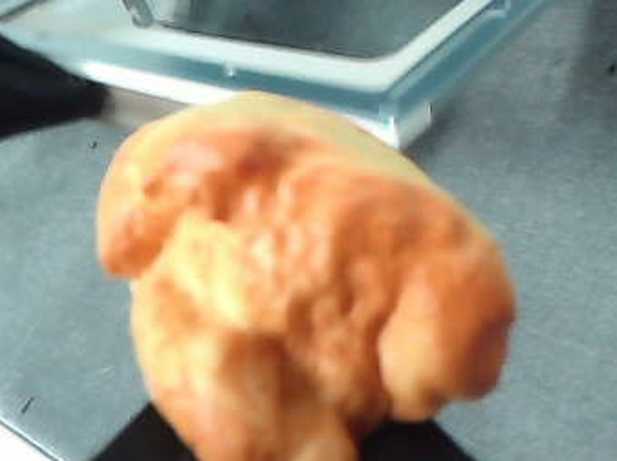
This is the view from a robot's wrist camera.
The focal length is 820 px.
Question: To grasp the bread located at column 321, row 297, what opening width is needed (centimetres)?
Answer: It's about 4.3 centimetres across.

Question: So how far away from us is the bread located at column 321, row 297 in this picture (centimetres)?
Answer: Around 8.3 centimetres.

